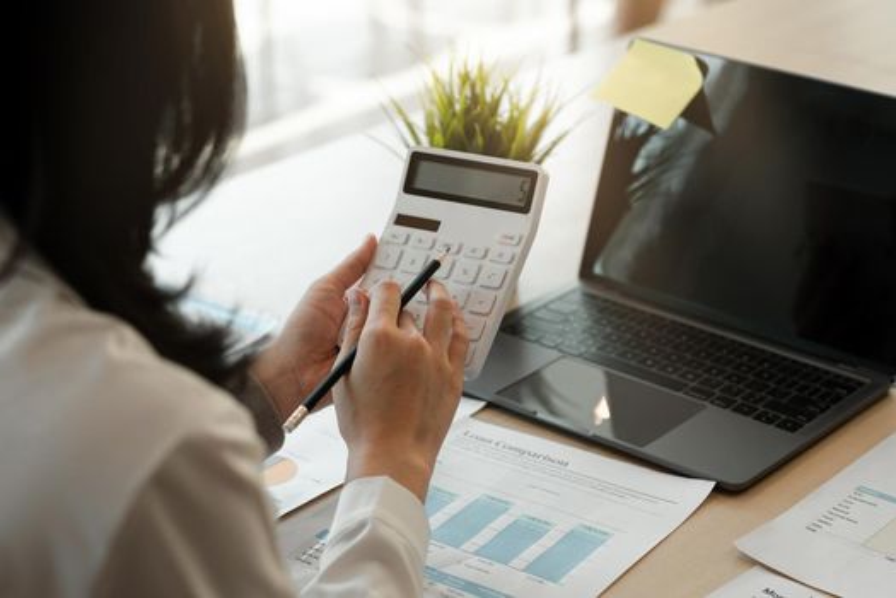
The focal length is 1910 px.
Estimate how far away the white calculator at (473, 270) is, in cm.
150.2
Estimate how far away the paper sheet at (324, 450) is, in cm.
149.3
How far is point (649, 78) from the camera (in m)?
1.66
